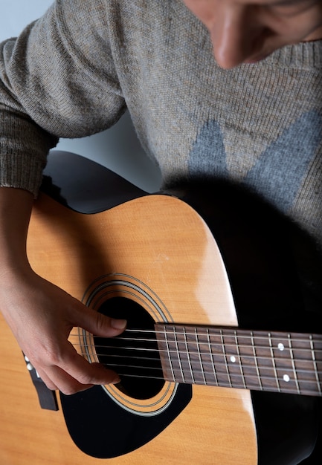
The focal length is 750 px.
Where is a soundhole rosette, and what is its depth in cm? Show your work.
Pixel: (132, 342)
Edge pixels: (111, 274), (147, 415)
Apparent size = √((147 - 111)² + (415 - 274)²) = 146 px
Real size ≈ 14.5 cm
Distance = focal length × real size / apparent size = 750 × 14.5 / 146 = 74.5 cm
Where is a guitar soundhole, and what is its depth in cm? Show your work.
Pixel: (131, 350)
Edge pixels: (117, 297), (145, 398)
Apparent size = √((145 - 117)² + (398 - 297)²) = 105 px
Real size ≈ 10.5 cm
Distance = focal length × real size / apparent size = 750 × 10.5 / 105 = 75.0 cm
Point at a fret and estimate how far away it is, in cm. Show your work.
Pixel: (293, 364)
Edge pixels: (288, 334), (298, 393)
Apparent size = √((298 - 288)² + (393 - 334)²) = 60 px
Real size ≈ 4.9 cm
Distance = focal length × real size / apparent size = 750 × 4.9 / 60 = 61.3 cm
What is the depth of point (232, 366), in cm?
64.8
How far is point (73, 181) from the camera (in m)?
0.83
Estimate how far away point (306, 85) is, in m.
0.60
